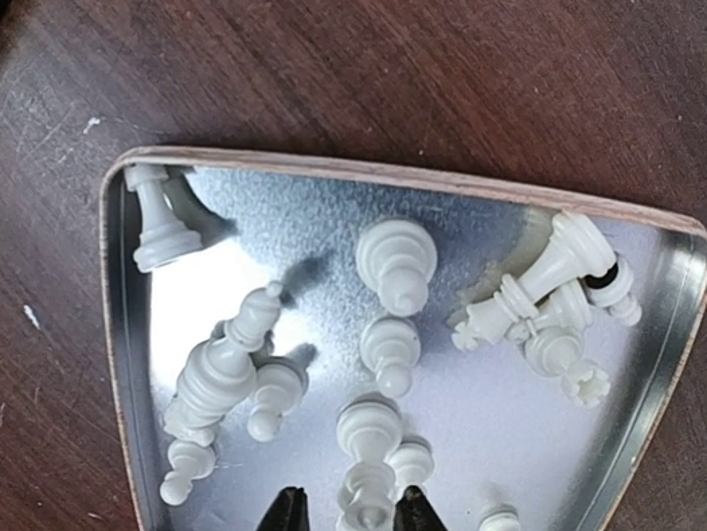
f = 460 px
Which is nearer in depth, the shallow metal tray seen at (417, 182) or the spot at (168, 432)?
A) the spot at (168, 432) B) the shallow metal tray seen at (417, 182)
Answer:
B)
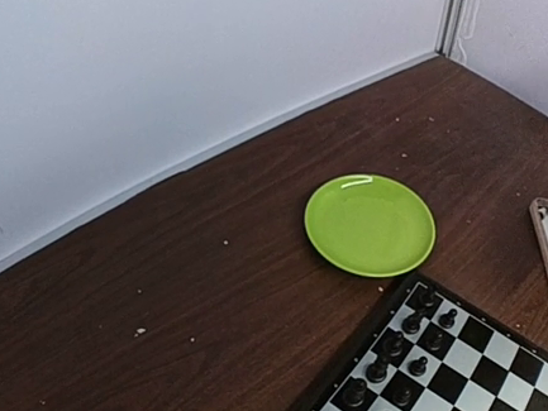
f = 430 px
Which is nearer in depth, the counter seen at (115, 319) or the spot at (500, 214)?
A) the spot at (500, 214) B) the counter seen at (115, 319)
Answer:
B)
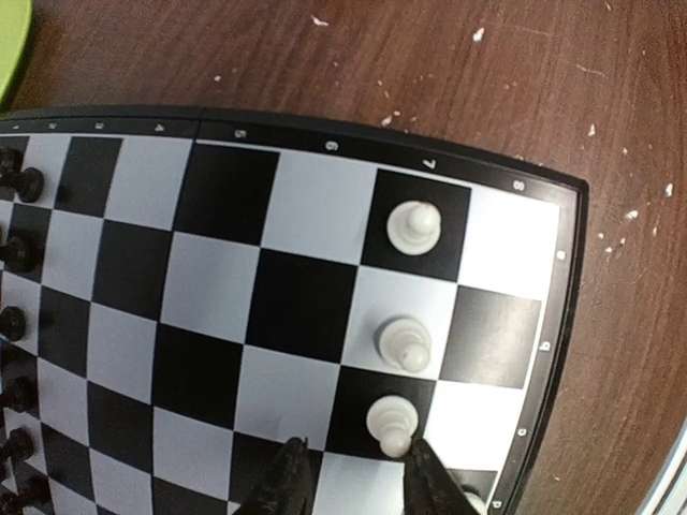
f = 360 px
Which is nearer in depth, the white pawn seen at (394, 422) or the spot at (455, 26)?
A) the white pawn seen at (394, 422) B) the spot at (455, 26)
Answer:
A)
